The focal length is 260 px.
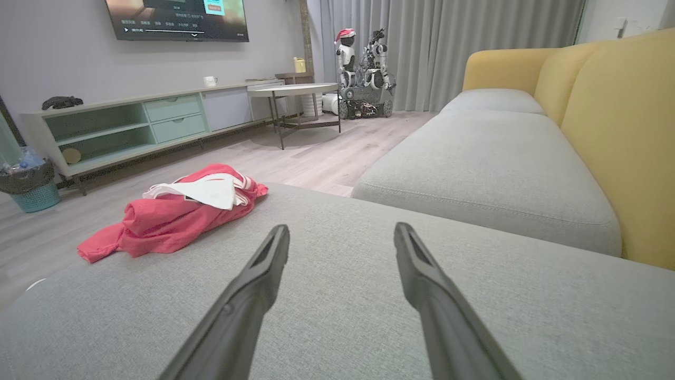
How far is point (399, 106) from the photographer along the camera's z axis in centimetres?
365.0

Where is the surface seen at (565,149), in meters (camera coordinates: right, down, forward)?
(0.687, -0.186, 0.761)

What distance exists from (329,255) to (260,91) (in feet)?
6.911

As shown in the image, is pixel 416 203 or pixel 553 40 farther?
pixel 553 40

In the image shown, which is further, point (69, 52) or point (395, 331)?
point (69, 52)

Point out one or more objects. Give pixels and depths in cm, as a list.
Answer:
- backrest (623,131): 58.4 cm

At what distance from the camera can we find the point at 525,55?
212.8cm

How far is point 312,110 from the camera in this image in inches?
132.65

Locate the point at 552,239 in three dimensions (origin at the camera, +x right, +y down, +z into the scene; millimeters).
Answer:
(407, 53, 481)

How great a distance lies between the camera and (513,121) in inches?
40.93

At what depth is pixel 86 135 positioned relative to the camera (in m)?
1.540

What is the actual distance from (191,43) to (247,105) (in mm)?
682

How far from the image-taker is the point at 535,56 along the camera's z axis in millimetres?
2076

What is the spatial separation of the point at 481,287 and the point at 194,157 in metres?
2.386

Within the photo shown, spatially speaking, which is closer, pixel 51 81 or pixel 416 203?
pixel 416 203

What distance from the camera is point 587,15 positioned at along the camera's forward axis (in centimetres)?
215.9

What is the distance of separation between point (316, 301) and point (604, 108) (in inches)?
39.63

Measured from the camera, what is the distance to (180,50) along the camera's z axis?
2.179m
